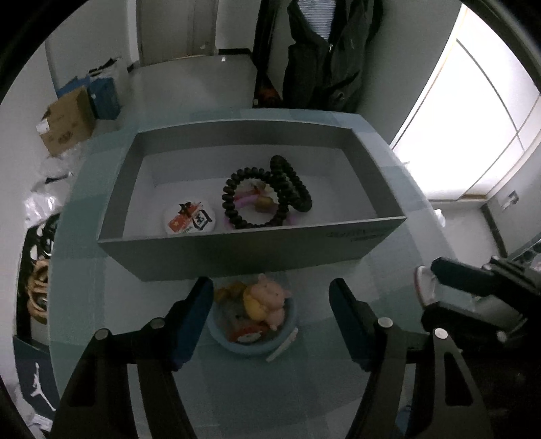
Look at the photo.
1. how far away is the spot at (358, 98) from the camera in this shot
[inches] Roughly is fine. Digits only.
16
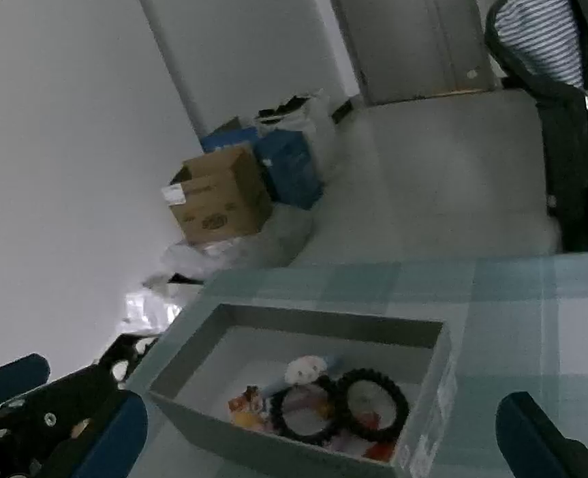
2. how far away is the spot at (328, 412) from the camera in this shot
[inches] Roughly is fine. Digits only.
10
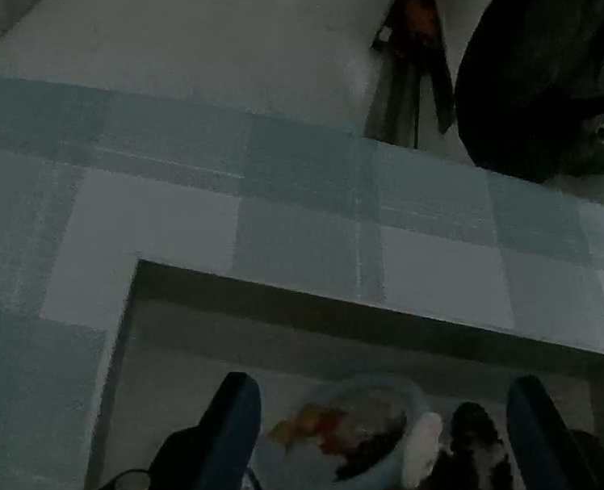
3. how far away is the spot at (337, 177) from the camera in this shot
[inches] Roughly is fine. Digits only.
10
